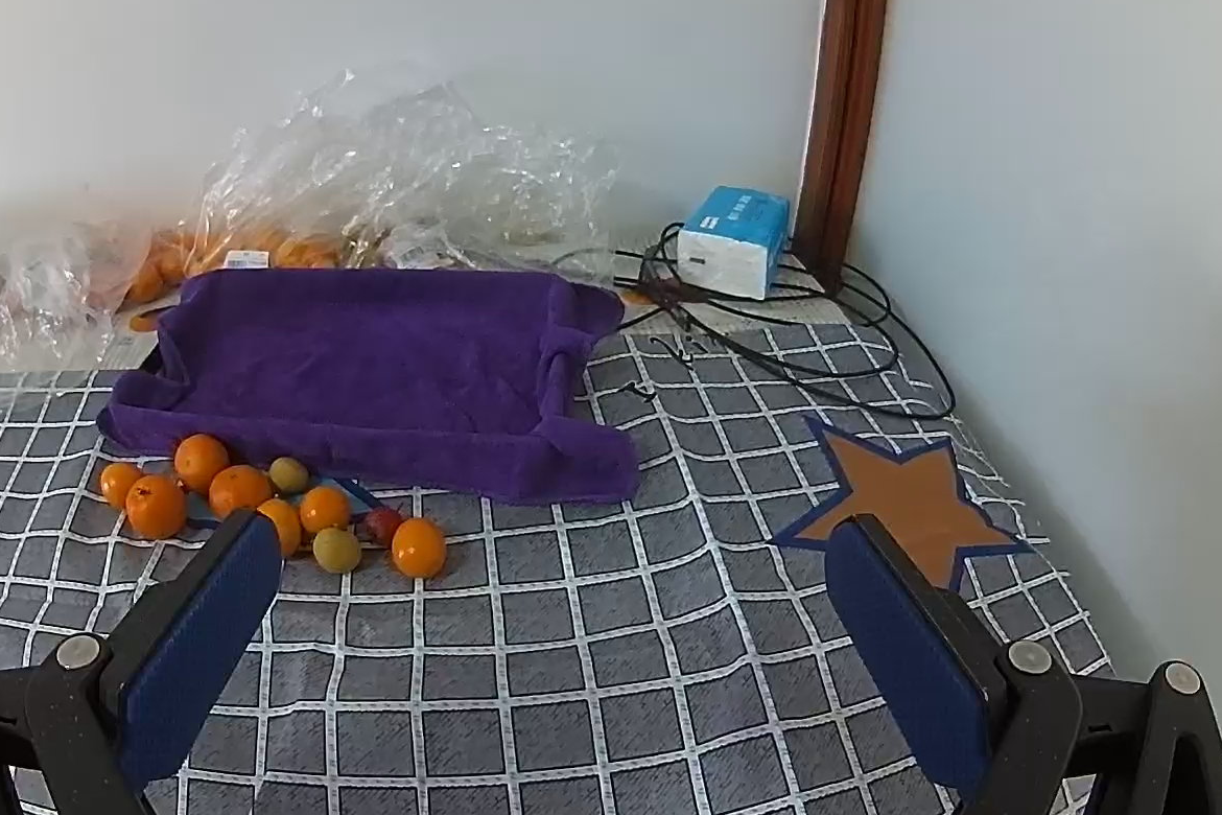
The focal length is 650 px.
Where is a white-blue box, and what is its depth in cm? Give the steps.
Location: (735, 235)
Edges: (683, 225), (781, 253)
Span in pixels = sqrt((781 - 683)**2 + (253 - 225)**2) = 102 px
Real span ~ 9.6 cm
Depth = focal length * real span / span in pixels = 650 * 9.6 / 102 = 61.2 cm
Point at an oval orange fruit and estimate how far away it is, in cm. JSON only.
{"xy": [155, 504], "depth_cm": 33.0}
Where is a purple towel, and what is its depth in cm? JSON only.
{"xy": [386, 376], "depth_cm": 47.8}
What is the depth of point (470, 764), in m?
0.248
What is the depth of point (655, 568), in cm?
34.5
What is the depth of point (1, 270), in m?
0.627
